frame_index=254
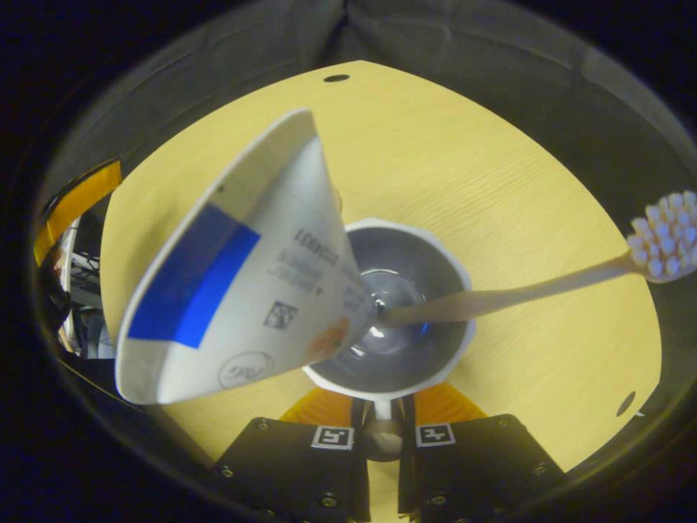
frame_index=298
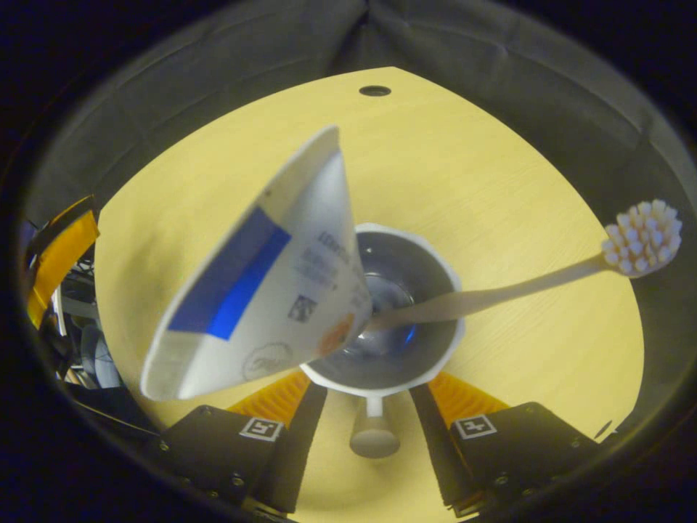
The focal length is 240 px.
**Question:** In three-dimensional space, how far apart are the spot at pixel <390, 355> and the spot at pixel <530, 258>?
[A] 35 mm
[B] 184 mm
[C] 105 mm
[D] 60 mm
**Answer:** B

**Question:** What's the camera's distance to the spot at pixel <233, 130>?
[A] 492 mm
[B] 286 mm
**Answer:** B

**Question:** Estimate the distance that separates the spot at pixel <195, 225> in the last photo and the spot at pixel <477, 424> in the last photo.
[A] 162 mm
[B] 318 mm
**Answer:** B

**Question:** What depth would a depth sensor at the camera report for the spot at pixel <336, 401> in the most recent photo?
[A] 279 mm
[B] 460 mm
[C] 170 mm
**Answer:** C

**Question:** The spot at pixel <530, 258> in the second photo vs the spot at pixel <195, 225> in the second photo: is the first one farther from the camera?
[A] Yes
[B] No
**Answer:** B

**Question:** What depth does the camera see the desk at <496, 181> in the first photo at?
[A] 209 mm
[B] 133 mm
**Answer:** A

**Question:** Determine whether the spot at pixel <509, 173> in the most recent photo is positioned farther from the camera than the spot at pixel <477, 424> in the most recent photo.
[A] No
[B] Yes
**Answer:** B

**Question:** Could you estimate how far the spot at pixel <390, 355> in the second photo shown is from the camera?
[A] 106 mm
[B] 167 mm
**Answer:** B

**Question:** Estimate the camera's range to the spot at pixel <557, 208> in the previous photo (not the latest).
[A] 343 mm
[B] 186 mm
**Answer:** B

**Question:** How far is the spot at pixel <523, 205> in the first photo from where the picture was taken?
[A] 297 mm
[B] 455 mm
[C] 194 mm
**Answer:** C

